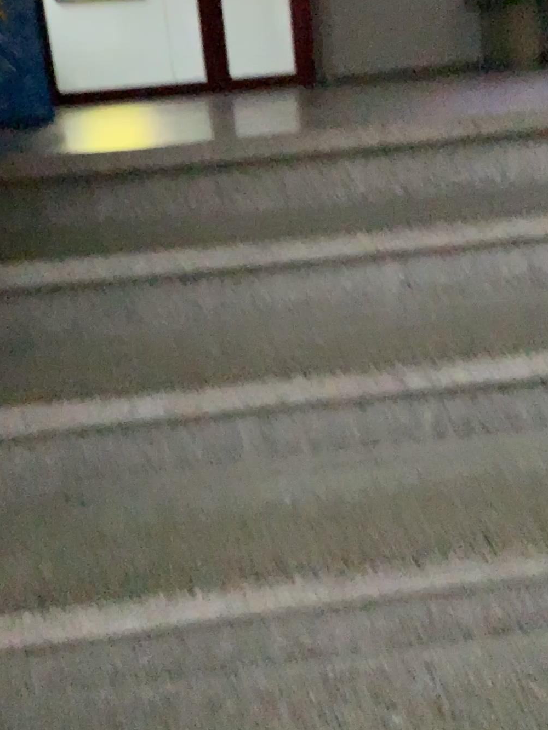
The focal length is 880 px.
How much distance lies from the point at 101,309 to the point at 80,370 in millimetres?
178

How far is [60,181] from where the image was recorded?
1.98m

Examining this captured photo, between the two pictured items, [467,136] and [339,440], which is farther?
[467,136]

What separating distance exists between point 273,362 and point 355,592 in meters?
0.50

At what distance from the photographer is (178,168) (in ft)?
6.27

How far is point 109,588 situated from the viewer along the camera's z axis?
3.99ft

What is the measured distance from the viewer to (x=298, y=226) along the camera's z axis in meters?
1.77

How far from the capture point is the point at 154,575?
1.22 meters

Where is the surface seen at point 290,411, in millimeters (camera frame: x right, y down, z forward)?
(26, 74, 1427)

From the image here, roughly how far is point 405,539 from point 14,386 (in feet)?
2.38

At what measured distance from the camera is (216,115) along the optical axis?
2.15m

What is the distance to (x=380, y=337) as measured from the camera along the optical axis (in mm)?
1568

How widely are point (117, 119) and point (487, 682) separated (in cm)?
206

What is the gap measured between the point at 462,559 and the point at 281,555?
0.80ft

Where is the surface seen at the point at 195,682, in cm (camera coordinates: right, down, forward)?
(-10, 43, 122)

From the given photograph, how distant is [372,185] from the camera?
187 centimetres

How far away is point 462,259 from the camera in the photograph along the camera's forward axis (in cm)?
168

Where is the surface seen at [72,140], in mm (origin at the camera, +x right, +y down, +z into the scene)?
(-636, -709, 2771)

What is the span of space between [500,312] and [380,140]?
51 cm
